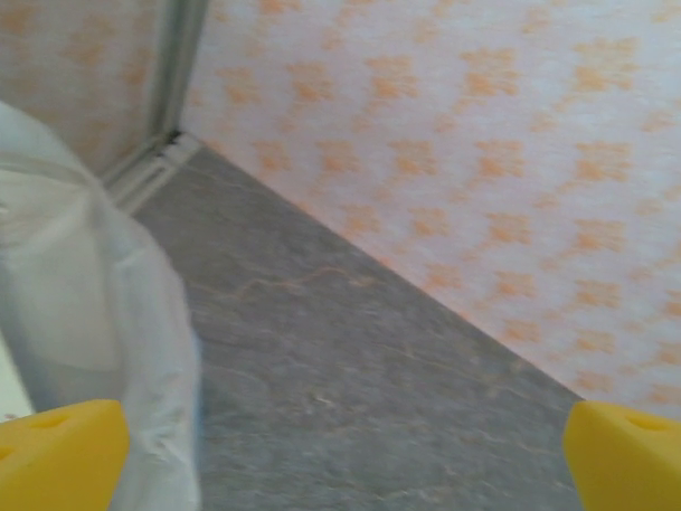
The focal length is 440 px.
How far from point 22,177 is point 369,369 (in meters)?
0.423

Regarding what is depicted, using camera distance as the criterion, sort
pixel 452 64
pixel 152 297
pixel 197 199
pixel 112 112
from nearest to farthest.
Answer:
pixel 152 297
pixel 452 64
pixel 112 112
pixel 197 199

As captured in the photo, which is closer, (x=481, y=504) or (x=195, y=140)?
(x=481, y=504)

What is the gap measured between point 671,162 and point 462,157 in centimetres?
19.1

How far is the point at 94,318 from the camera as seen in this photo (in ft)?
0.626

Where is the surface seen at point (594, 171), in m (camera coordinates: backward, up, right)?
(-0.438, 0.084, 0.254)

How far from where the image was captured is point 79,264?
0.188m

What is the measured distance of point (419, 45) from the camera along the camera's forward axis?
0.417 meters

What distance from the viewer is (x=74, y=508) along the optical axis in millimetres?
75

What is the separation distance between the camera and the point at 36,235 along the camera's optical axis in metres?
0.189

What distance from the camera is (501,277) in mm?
578

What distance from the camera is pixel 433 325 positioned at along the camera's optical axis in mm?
610

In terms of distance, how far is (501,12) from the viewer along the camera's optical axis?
374mm

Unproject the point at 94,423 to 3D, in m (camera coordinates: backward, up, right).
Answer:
(-0.080, -0.031, -0.045)

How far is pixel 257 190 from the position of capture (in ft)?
1.922

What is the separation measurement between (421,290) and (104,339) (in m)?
0.494

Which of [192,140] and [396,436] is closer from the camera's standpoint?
[396,436]

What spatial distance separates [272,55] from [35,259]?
365 millimetres

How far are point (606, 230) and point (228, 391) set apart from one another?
0.437 metres

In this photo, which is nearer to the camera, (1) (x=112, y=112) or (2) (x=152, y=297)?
(2) (x=152, y=297)

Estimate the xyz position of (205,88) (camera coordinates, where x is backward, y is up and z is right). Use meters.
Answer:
(-0.540, 0.205, -0.167)

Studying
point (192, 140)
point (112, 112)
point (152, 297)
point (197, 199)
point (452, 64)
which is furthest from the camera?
point (192, 140)

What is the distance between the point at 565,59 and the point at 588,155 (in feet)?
0.328
